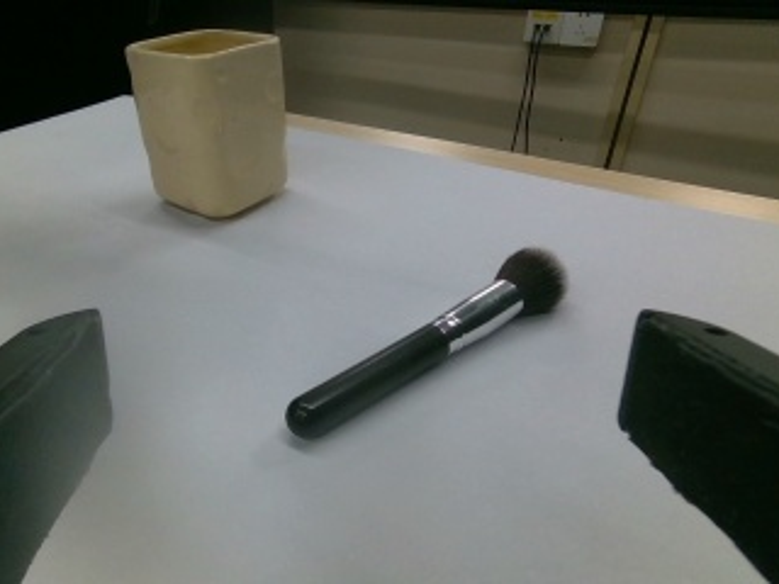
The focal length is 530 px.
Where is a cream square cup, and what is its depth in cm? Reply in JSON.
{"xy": [208, 76], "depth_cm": 30.9}
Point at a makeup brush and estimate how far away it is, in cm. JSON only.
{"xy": [527, 290], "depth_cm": 25.9}
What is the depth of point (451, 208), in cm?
37.1
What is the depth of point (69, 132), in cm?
55.4
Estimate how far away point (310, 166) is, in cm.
44.6
